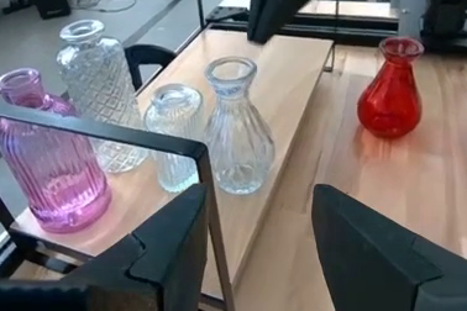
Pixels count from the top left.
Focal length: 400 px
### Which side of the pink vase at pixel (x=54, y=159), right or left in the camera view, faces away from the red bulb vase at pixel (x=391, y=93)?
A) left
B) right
A) left

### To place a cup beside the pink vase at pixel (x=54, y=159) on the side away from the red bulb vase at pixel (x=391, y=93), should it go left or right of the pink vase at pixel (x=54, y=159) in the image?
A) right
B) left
B) left

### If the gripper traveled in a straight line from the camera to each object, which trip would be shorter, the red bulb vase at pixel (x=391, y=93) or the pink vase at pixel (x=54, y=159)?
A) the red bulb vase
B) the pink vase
B) the pink vase

